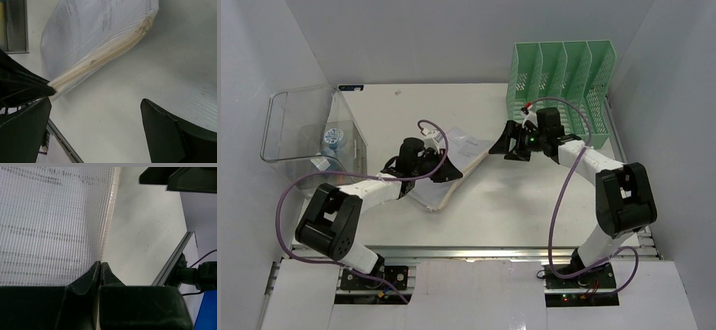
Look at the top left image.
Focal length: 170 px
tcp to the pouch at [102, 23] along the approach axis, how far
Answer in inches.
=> roughly 6 in
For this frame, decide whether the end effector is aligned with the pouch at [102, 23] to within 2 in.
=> yes
